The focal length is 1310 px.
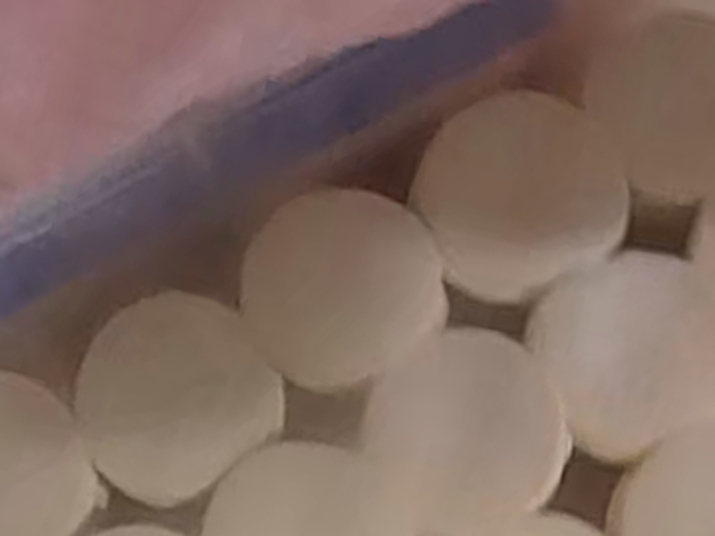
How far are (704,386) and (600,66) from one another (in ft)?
0.381

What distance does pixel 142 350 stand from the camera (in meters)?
0.451

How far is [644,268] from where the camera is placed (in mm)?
441

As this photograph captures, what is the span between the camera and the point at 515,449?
0.433m

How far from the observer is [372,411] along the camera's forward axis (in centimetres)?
44.2

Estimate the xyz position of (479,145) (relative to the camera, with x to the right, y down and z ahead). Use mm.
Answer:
(42, -42, 452)

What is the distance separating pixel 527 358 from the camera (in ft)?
1.438

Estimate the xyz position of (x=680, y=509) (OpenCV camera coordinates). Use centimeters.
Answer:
(10.6, 7.9, 42.3)

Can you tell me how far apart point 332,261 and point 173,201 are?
0.062m

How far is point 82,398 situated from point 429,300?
121mm

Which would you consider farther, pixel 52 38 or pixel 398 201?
pixel 398 201

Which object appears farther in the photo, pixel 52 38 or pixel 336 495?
pixel 336 495

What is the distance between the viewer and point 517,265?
0.445 metres

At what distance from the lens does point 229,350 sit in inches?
17.70

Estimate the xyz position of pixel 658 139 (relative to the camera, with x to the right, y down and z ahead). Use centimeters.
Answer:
(10.4, -4.4, 44.7)

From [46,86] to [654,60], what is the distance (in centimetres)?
23.0

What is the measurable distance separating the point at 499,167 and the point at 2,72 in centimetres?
20.1

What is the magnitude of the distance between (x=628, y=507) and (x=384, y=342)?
0.322 ft

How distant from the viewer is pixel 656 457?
42.8 cm

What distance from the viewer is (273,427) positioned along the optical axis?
0.444m
